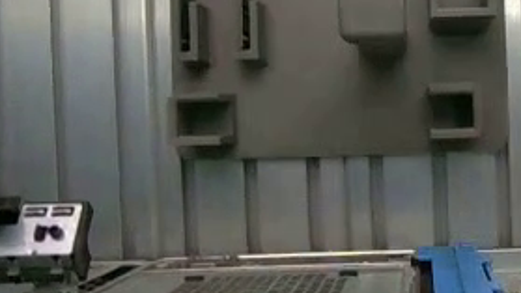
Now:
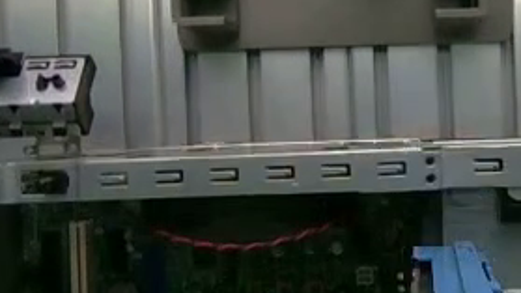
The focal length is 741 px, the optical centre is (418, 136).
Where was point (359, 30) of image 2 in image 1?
[355, 143]
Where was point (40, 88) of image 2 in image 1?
[37, 239]
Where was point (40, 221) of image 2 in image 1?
out of view
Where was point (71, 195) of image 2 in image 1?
out of view
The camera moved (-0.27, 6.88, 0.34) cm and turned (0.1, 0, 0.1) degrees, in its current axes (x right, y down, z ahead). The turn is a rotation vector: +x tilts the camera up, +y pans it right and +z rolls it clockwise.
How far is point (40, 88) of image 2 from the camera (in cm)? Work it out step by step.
Match in image 1: (37, 239)
Lens distortion: small
Without the rotation = (37, 239) rotated by (-0.1, 0, -0.1) degrees = (37, 241)
Disparity in y = 241 - 88 = 153 px
Pixels from centre = 241 - 136 = 105 px
Depth = (focal length × move down - pixels from centre × move ahead) / disparity = (741 × 6.88 - 105 × 0.34) / 153 = (5098.08 - 35.7) / 153 = 5062.38 / 153 = 33.1 cm
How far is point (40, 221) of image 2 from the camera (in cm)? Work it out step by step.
Match in image 1: out of view, so can't triangulate
Estimated depth ≈ 44.6 cm
